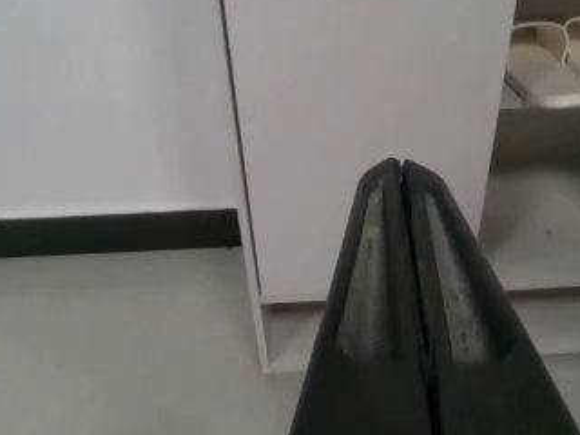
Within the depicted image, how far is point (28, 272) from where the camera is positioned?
872 millimetres

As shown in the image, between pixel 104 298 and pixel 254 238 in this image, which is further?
pixel 104 298

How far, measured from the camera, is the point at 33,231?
87.1 centimetres

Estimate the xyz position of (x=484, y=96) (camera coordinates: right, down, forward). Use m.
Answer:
(0.167, -0.103, 0.490)

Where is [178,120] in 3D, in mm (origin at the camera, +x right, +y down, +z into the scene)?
(-140, -124, 773)

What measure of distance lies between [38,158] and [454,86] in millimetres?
564

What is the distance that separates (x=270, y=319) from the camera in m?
0.704

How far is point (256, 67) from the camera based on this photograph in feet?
1.569

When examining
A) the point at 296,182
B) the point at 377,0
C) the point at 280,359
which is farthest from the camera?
the point at 280,359

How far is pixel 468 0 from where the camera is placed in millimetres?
441

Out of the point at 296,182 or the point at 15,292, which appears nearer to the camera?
the point at 296,182

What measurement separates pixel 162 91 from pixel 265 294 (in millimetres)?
293

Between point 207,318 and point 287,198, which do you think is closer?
point 287,198

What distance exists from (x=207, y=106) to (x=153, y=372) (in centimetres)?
33.1

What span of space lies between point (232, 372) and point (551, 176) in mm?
480

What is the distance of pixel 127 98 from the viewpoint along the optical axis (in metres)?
0.754

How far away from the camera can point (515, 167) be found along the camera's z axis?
777mm

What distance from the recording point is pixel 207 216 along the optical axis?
0.859m

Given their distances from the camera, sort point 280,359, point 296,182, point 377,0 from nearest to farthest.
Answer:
1. point 377,0
2. point 296,182
3. point 280,359

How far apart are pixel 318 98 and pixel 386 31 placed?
7.9cm

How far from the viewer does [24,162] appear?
2.657 feet

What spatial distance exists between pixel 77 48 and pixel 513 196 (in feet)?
1.841

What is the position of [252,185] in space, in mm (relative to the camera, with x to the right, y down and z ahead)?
(-32, -29, 552)
